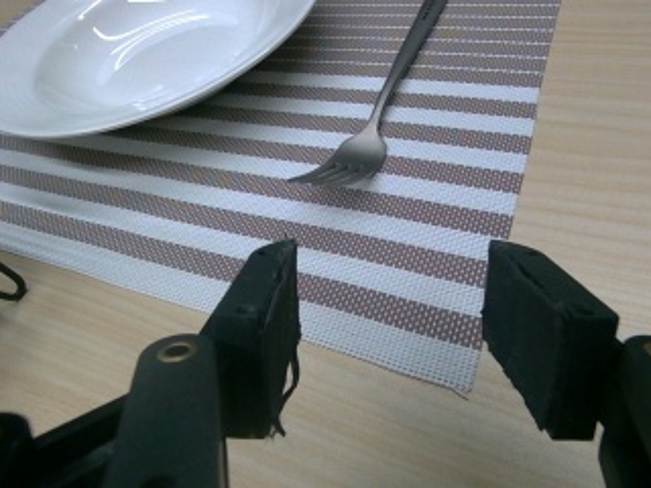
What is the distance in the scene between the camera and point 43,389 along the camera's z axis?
17.2cm

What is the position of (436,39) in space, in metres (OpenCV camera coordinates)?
(0.063, -0.116, 0.247)

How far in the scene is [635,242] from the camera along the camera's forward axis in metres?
0.15

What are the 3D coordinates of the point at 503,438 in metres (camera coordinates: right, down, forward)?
(0.052, 0.056, 0.125)

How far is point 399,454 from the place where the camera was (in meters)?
0.13

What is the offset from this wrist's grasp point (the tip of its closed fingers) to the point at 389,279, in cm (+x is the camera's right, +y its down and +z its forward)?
(0.8, 0.7, 5.2)

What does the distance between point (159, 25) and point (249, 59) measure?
0.495 ft

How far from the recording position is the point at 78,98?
0.892 ft

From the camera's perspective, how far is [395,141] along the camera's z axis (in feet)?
0.67

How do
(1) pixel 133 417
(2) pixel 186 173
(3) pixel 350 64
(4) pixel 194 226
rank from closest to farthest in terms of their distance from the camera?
1. (1) pixel 133 417
2. (4) pixel 194 226
3. (2) pixel 186 173
4. (3) pixel 350 64

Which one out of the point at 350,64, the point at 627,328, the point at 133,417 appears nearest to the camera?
the point at 133,417

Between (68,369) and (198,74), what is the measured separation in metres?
0.18

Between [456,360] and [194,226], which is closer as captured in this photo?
[456,360]

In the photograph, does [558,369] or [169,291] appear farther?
[169,291]

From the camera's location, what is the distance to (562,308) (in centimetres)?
6.8

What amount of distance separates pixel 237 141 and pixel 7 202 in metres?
0.13

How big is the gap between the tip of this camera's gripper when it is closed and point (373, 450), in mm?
59

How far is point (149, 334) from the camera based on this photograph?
175 mm

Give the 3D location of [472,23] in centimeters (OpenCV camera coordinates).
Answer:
(8.5, -12.7, 24.8)

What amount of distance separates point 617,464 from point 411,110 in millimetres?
183

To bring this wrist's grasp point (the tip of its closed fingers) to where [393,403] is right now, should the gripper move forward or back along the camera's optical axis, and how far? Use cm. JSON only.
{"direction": "forward", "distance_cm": 2.6}

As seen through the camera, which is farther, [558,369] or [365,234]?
[365,234]

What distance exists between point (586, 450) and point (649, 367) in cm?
7.5

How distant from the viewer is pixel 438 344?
14.5 centimetres

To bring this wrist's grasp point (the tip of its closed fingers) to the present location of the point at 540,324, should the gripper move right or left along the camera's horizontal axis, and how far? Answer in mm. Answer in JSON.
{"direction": "right", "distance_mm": 20}

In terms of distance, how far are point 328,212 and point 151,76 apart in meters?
0.17

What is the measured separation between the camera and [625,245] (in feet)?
0.49
